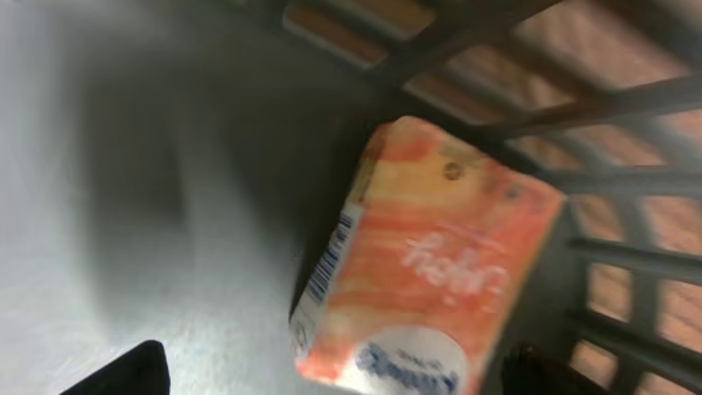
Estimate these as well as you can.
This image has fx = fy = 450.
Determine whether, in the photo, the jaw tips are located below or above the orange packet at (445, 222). below
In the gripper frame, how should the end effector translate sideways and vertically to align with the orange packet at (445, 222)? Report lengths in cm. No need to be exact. right: 3 centimetres and up: 2 centimetres
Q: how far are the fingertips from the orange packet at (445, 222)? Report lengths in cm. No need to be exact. 5 centimetres
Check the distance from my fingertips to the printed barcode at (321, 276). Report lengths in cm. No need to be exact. 3 centimetres
